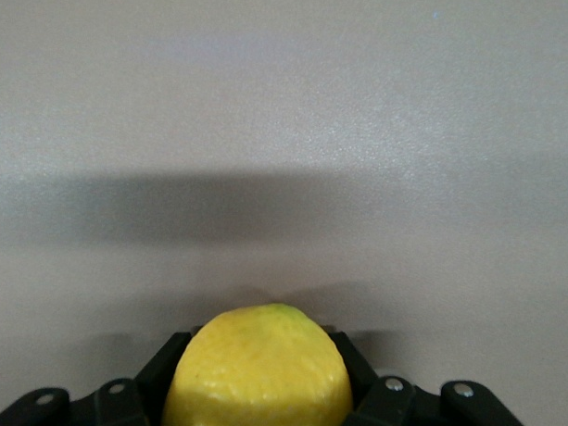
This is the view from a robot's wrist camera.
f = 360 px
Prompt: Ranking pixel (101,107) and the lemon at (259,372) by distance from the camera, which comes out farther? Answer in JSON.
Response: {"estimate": "pixel (101,107)"}

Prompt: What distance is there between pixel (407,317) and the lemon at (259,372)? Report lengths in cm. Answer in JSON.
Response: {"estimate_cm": 7.5}

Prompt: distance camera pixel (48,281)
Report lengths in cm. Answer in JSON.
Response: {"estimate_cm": 15.1}

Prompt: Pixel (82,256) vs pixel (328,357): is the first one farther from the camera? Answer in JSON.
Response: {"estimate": true}

